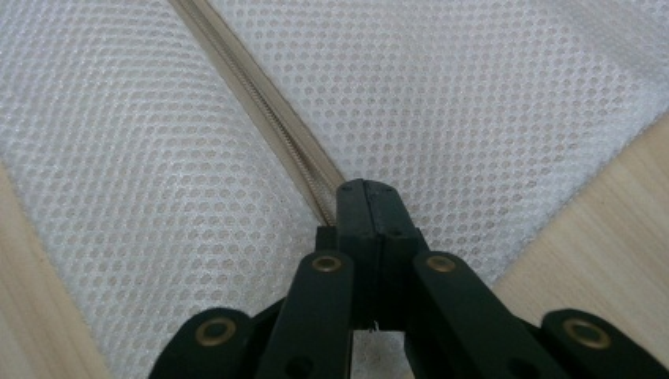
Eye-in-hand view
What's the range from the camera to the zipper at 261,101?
105mm
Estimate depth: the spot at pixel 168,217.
96mm
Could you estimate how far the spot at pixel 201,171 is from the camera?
98mm
